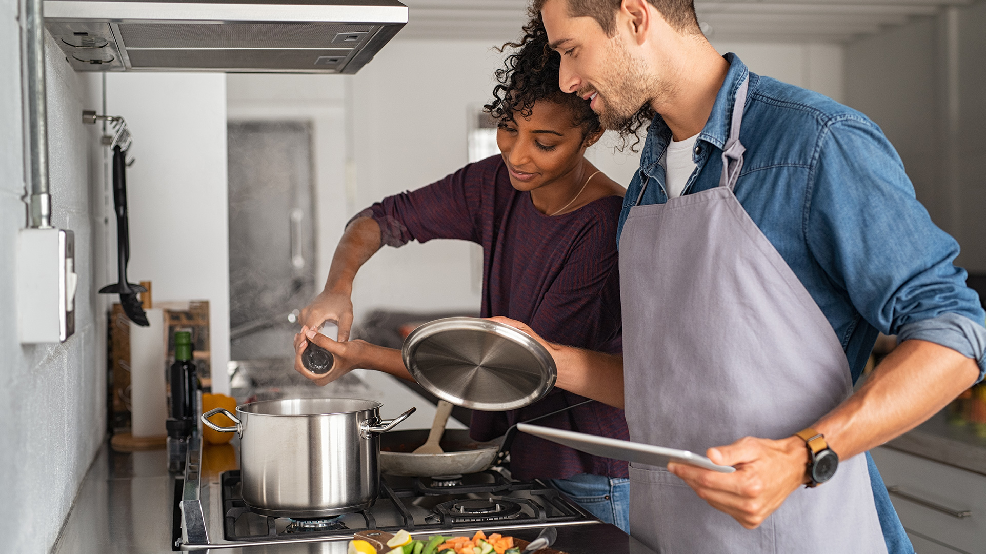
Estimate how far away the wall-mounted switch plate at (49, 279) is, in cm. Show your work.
Opposite edges: (45, 228), (47, 343)
Physical size parallel to the image plane ~ 12.2 cm
Size in the image = sqrt((47 - 45)**2 + (343 - 228)**2) = 115 px
Focal length ~ 840 px
Depth = focal length * physical size / size in the image = 840 * 12.2 / 115 = 89.1 cm
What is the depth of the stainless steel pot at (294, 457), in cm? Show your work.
Opposite edges: (204, 413), (414, 411)
Physical size parallel to the image plane ~ 29.3 cm
Size in the image = sqrt((414 - 204)**2 + (413 - 411)**2) = 210 px
Depth = focal length * physical size / size in the image = 840 * 29.3 / 210 = 117.2 cm
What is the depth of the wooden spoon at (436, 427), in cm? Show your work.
Opposite edges: (451, 403), (425, 454)
Physical size parallel to the image plane ~ 10.9 cm
Size in the image = sqrt((451 - 425)**2 + (454 - 403)**2) = 57 px
Depth = focal length * physical size / size in the image = 840 * 10.9 / 57 = 160.6 cm
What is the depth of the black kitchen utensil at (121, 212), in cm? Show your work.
Opposite edges: (116, 144), (144, 327)
Physical size parallel to the image plane ~ 38.7 cm
Size in the image = sqrt((144 - 116)**2 + (327 - 144)**2) = 185 px
Depth = focal length * physical size / size in the image = 840 * 38.7 / 185 = 175.7 cm
